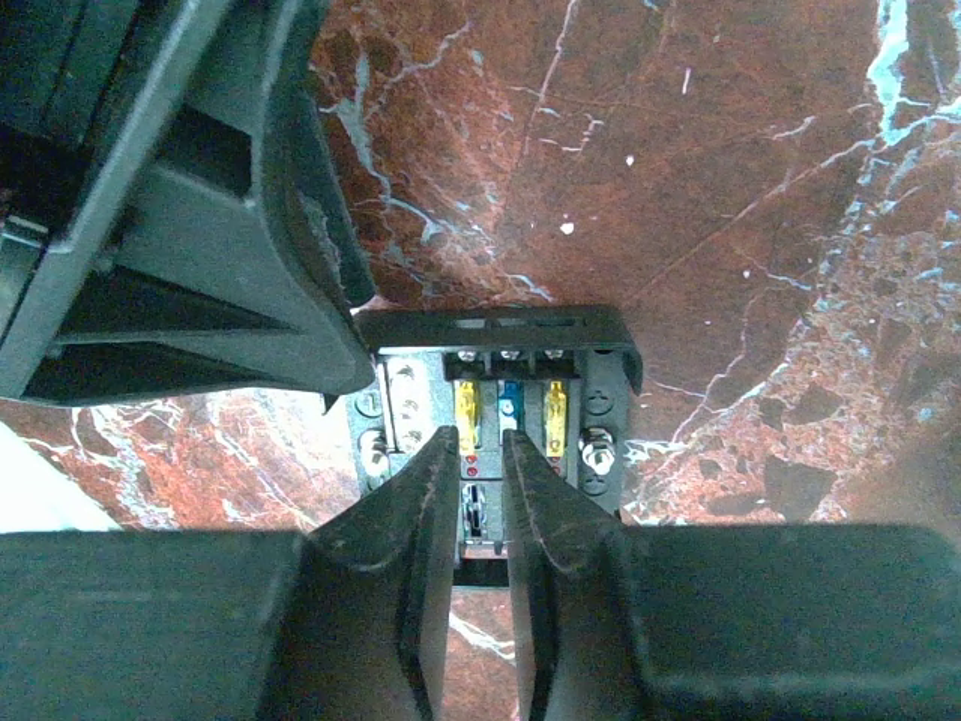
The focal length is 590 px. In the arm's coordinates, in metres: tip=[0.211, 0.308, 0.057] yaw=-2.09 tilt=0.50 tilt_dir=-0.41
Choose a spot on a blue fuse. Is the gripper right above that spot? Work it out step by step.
Blue fuse: at (508, 389)
Where the gripper would land: (468, 405)
Offset right in the picture: about 0.011 m
Offset up in the picture: about 0.004 m
Picture right, in the arm's axes = (cos(yaw), sin(yaw)) = (cos(-2.09), sin(-2.09)) = (-0.496, -0.868)
Picture up, in the arm's axes = (-sin(yaw), cos(yaw)) = (0.868, -0.496)
Move = offset right * picture right + offset up * picture up = 0.011 * (-0.496, -0.868) + 0.004 * (0.868, -0.496) = (-0.002, -0.012) m
Target = tip + move = (0.211, 0.308) + (-0.002, -0.012) = (0.209, 0.296) m
Length of the move = sqrt((-0.002)^2 + (-0.012)^2) = 0.012 m
Lined up (within 0.02 m)? 0.012 < 0.02, so yes
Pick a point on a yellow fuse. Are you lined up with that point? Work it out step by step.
Yellow fuse: at (556, 401)
Where the gripper would land: (468, 405)
Offset right in the picture: about 0.025 m
Offset up in the picture: about 0.003 m
Picture right, in the arm's axes = (cos(yaw), sin(yaw)) = (cos(-2.09), sin(-2.09)) = (-0.496, -0.868)
Picture up, in the arm's axes = (-sin(yaw), cos(yaw)) = (0.868, -0.496)
Move = offset right * picture right + offset up * picture up = 0.025 * (-0.496, -0.868) + 0.003 * (0.868, -0.496) = (-0.010, -0.023) m
Target = tip + move = (0.211, 0.308) + (-0.010, -0.023) = (0.201, 0.285) m
Length of the move = sqrt((-0.010)^2 + (-0.023)^2) = 0.025 m
Lined up (within 0.02 m)? 0.025 >= 0.02, so no
